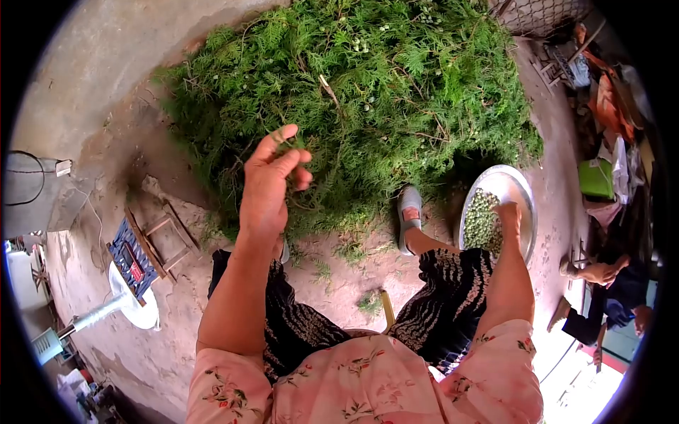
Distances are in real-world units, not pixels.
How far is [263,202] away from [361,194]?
0.449 metres

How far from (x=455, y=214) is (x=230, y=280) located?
799 millimetres

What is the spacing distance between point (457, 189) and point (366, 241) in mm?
395

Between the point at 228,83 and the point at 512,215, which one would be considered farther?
the point at 228,83

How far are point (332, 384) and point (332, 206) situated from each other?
1.371 ft

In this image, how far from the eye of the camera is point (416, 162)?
648 millimetres

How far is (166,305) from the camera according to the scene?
2.283ft

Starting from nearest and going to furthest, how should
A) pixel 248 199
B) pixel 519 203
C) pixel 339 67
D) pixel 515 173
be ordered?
pixel 248 199, pixel 339 67, pixel 515 173, pixel 519 203

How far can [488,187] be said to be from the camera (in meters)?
0.736

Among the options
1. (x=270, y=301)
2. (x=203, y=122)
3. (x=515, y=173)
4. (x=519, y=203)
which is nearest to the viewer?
(x=270, y=301)

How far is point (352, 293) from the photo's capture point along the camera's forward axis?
0.728 metres

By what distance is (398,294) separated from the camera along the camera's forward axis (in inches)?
29.22

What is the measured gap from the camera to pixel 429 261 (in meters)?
0.522

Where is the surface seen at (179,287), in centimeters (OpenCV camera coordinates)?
(-65.9, 32.5, 70.3)

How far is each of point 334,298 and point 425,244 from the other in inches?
14.27

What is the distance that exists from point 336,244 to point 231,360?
54.3 cm

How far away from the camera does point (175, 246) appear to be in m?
0.708

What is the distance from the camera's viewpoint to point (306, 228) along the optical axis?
71.8cm

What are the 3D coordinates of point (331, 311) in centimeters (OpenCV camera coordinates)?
(-1.3, 36.7, 73.1)

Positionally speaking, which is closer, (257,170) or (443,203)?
(257,170)

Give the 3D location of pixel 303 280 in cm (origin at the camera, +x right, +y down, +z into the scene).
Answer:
(-10.9, 24.1, 72.2)

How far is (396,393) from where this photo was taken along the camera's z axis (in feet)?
0.610
